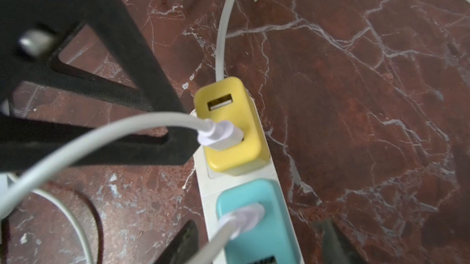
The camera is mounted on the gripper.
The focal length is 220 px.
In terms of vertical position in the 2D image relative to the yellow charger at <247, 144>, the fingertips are further down.
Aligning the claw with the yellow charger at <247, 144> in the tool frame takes 0.5cm left and 3.0cm up.
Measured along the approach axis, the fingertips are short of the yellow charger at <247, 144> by 1.6cm.
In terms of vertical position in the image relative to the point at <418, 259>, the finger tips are further up.
